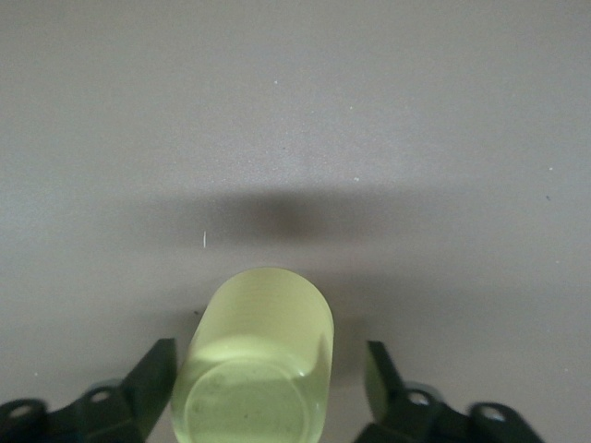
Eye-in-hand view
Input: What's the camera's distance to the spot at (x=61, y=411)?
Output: 4.3 inches
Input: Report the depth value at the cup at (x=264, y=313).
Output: 5.7 inches
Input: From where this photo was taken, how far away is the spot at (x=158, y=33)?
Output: 7.8 inches
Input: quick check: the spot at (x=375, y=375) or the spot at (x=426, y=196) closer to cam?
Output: the spot at (x=375, y=375)
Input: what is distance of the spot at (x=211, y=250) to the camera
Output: 8.1 inches
